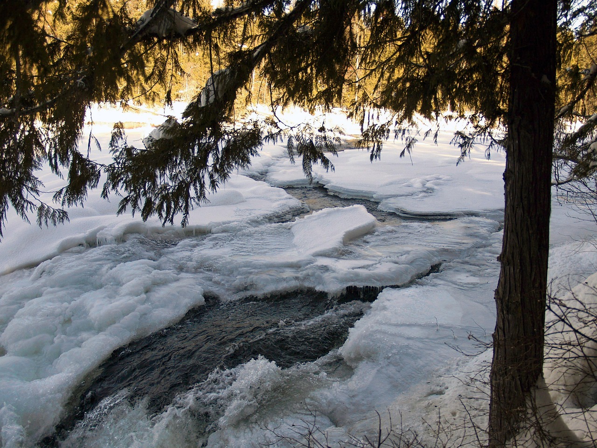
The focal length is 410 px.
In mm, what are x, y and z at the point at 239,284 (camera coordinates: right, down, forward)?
(-931, 961, 6469)

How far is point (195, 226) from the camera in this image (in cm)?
861

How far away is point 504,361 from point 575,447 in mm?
623

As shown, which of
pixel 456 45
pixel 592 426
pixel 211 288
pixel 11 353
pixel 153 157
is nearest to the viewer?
pixel 592 426

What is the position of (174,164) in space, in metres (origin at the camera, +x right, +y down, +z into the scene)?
(-1.19, -0.58, 3.92)

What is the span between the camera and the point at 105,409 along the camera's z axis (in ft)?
13.1

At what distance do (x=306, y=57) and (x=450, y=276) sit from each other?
175 inches

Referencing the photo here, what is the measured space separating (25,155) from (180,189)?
51.6 inches

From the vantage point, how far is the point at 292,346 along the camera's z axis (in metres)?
4.96

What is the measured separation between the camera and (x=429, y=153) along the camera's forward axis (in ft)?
58.1

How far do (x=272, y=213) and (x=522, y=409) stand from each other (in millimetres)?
7622

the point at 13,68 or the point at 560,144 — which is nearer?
the point at 13,68

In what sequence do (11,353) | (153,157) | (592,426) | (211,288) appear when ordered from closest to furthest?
1. (592,426)
2. (153,157)
3. (11,353)
4. (211,288)

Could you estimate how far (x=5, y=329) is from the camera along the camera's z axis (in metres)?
4.95

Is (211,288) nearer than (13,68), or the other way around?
(13,68)

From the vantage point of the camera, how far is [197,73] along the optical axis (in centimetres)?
1227

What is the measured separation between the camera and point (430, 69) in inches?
130

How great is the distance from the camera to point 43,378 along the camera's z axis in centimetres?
436

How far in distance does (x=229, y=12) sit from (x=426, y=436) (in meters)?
4.10

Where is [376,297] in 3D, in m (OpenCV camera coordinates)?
(1.18, 1.11, 6.20)

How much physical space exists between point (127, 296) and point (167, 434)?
8.72 ft

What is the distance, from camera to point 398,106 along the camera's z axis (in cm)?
390

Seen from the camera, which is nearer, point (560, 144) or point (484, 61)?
point (484, 61)
